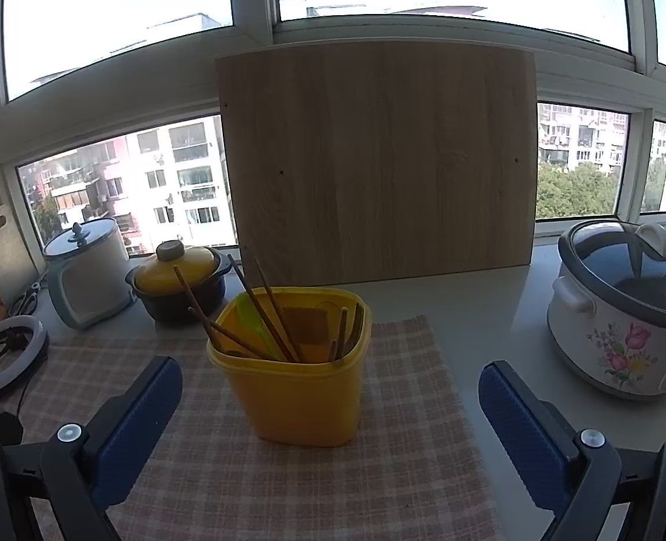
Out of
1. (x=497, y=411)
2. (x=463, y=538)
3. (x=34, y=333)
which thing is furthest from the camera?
(x=34, y=333)

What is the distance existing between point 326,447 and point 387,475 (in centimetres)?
7.4

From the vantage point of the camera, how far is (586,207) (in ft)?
2.459

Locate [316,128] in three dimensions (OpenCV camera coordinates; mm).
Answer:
(-26, -224, 535)

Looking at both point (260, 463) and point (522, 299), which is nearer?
point (260, 463)

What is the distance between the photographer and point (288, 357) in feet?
1.227

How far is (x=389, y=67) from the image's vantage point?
1.638ft

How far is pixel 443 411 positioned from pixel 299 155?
42.8 centimetres

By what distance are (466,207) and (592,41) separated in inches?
21.86

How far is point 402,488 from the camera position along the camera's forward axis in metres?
0.304

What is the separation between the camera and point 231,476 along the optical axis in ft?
1.069

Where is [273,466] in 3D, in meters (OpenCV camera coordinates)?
(-0.062, 0.209, 0.338)

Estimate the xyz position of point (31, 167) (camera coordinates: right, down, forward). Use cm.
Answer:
(-73.7, -24.1, 61.7)

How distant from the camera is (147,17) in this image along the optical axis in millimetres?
472

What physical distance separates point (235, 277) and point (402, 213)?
34.2 centimetres

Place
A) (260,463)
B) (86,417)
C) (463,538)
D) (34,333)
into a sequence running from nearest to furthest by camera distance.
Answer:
1. (463,538)
2. (260,463)
3. (86,417)
4. (34,333)

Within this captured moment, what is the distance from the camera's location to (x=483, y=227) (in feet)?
2.000

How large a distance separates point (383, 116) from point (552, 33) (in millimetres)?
463

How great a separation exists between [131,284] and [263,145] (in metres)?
0.322

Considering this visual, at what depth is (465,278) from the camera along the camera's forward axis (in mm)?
621

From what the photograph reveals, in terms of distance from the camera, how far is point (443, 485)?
299 millimetres

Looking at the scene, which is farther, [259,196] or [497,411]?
[259,196]

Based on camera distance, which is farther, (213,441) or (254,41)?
(254,41)
